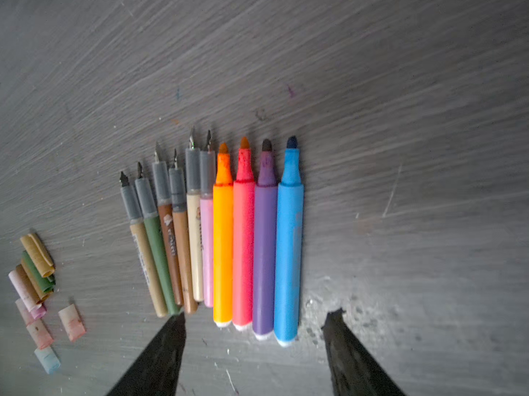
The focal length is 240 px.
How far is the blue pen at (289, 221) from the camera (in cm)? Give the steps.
Actual size: about 12.2 cm
Edge pixels: (285, 346), (292, 136)
Apparent size = sqrt((292 - 285)^2 + (346 - 136)^2) = 210 px
Distance = focal length * actual size / apparent size = 240 * 12.2 / 210 = 13.9 cm
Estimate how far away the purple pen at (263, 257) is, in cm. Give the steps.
Actual size: about 12.2 cm
Edge pixels: (261, 339), (267, 139)
Apparent size = sqrt((267 - 261)^2 + (339 - 139)^2) = 200 px
Distance = focal length * actual size / apparent size = 240 * 12.2 / 200 = 14.6 cm
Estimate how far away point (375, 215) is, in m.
0.133
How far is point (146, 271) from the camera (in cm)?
20.7
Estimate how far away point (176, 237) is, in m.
0.183
